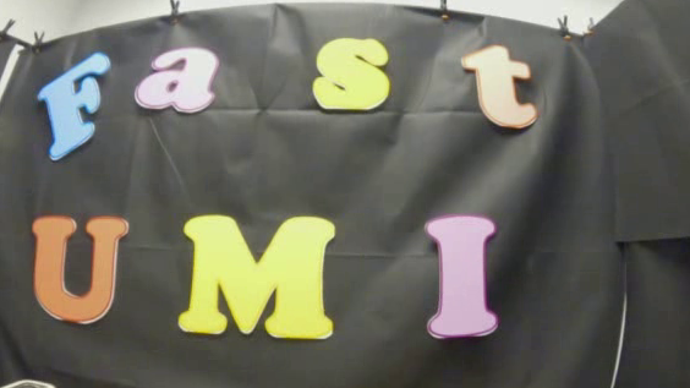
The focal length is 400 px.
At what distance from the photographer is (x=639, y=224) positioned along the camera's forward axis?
72.6cm

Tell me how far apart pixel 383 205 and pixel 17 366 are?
107.3cm

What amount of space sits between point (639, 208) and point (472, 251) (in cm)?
44.3

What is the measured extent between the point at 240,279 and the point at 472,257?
51.4 cm

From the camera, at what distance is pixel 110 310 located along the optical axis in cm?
76.0

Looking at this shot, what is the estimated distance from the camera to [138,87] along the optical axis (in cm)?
95.2

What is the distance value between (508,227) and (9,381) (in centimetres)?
136.4

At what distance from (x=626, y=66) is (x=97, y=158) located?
1.430 m

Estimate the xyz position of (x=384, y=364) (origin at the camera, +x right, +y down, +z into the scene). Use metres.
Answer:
(0.088, 0.404, 0.750)

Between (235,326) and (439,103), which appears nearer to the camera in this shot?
(235,326)

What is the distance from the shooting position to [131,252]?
2.638ft

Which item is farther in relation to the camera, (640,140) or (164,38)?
(164,38)

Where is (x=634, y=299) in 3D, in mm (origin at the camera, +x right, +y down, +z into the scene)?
(695, 247, 707)

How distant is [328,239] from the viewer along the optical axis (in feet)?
2.749

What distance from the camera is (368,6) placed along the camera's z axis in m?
1.047

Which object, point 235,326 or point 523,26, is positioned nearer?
point 235,326

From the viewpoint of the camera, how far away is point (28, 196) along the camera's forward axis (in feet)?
2.516

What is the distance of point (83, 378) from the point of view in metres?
0.667

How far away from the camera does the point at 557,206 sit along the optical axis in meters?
0.852

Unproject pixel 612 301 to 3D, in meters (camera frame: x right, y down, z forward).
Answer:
(0.663, 0.267, 0.758)

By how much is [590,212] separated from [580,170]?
0.123m
